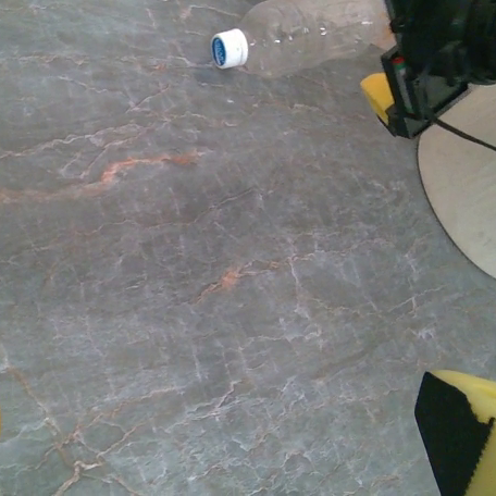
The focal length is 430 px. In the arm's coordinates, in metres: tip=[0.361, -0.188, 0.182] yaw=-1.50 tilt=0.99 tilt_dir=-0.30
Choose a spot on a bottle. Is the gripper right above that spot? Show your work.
Bottle: at (286, 36)
Spot straight below the gripper: (57, 420)
Error right in the picture ≈ 0.144 m
Error up in the picture ≈ 0.315 m
Picture right, in the arm's axes = (cos(yaw), sin(yaw)) = (cos(-1.50), sin(-1.50)) = (0.071, -0.997)
Picture up, in the arm's axes = (-sin(yaw), cos(yaw)) = (0.997, 0.071)
Move = error right × picture right + error up × picture up = 0.144 × (0.071, -0.997) + 0.315 × (0.997, 0.071) = (0.324, -0.121) m
Goal = tip + move = (0.361, -0.188) + (0.324, -0.121) = (0.685, -0.309) m
Length of the move = √(0.324² + (-0.121)²) = 0.346 m
Lined up (within 0.02 m)? 0.346 ≥ 0.02, so no
